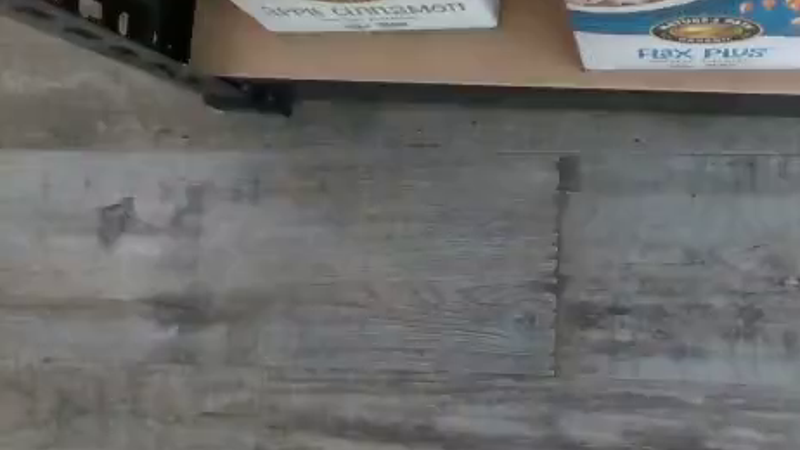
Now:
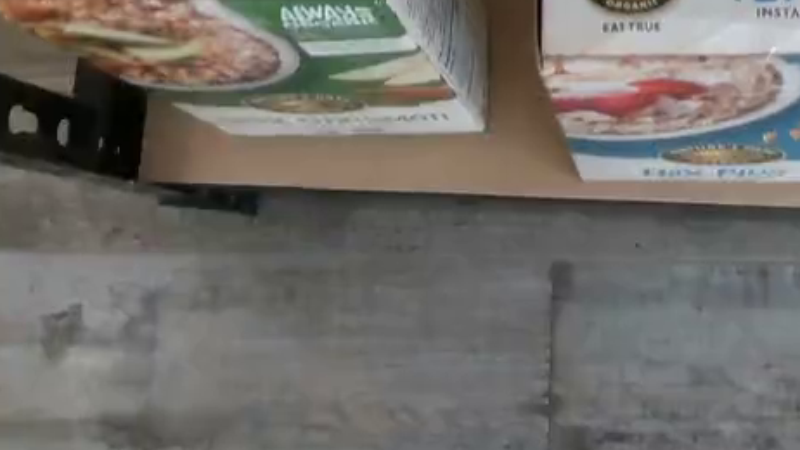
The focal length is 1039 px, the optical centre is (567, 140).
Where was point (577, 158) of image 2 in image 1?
[579, 38]
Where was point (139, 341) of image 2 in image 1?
[186, 230]
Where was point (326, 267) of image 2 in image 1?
[355, 162]
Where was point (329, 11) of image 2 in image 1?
out of view
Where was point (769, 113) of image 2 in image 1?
out of view
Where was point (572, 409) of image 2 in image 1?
[578, 286]
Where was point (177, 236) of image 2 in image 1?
[220, 135]
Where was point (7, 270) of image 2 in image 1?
[66, 168]
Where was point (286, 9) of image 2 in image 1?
out of view
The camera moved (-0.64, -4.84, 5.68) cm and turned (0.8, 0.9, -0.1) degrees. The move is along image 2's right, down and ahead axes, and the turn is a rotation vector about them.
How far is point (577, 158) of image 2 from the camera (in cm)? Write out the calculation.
In image 1: (579, 38)
Lens distortion: small
Corrected for the turn = (579, 38) rotated by (-0.8, -0.9, 0.1) degrees = (563, 53)
Disparity in y = 53 - 158 = -105 px
Pixels from centre = 53 - 140 = -87 px
Depth = (focal length * move down - pixels from centre * move ahead) / disparity = (1039 * (-4.84) - (-87) * 5.68) / (-105) = (-5028.76 - (-494.16)) / (-105) = -4534.6 / (-105) = 43.2 cm
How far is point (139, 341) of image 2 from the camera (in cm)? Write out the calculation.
In image 1: (186, 230)
Lens distortion: small
Corrected for the turn = (186, 230) rotated by (-0.8, -0.9, 0.1) degrees = (167, 245)
Disparity in y = 245 - 341 = -96 px
Pixels from centre = 245 - 140 = 105 px
Depth = (focal length * move down - pixels from centre * move ahead) / disparity = (1039 * (-4.84) - 105 * 5.68) / (-96) = (-5028.76 - 596.4) / (-96) = -5625.16 / (-96) = 58.6 cm
